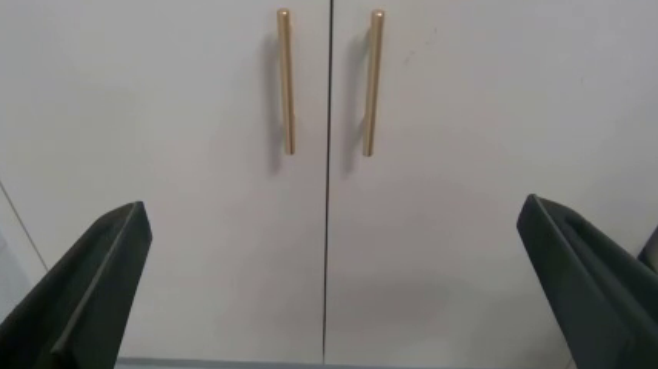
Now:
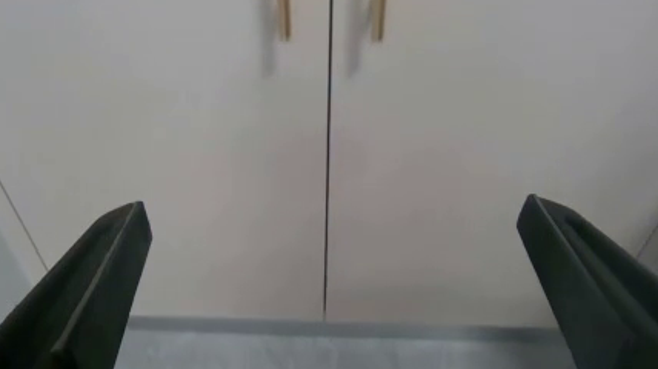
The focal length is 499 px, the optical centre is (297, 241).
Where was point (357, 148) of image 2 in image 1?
[351, 229]
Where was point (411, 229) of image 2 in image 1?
[400, 291]
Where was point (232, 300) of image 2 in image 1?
[240, 346]
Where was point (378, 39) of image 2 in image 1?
[369, 151]
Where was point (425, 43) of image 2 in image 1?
[409, 152]
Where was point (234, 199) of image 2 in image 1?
[243, 266]
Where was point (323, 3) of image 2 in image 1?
[322, 122]
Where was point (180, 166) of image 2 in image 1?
[196, 241]
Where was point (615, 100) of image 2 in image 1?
[574, 195]
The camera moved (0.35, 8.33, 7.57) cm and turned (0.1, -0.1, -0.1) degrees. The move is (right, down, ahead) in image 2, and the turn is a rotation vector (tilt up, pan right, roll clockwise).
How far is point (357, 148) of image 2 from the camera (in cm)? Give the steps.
Match in image 1: (351, 229)
Lens distortion: small
With the camera's turn undone = (351, 229) rotated by (-0.1, 0.1, 0.1) degrees = (352, 230)
Disparity in y = 230 − 148 = 82 px
Pixels from centre = 230 − 241 = -11 px
Depth = (focal length × move down − pixels from centre × move ahead) / disparity = (499 × 8.33 − (-11) × 7.57) / 82 = (4156.67 − (-83.27)) / 82 = 4239.94 / 82 = 51.7 cm
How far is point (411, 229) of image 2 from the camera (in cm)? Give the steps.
Match in image 1: (400, 291)
Lens distortion: small
With the camera's turn undone = (400, 291) rotated by (-0.1, 0.1, 0.1) degrees = (401, 292)
Disparity in y = 292 − 229 = 63 px
Pixels from centre = 292 − 241 = 51 px
Depth = (focal length × move down − pixels from centre × move ahead) / disparity = (499 × 8.33 − 51 × 7.57) / 63 = (4156.67 − 386.07) / 63 = 3770.6 / 63 = 59.9 cm
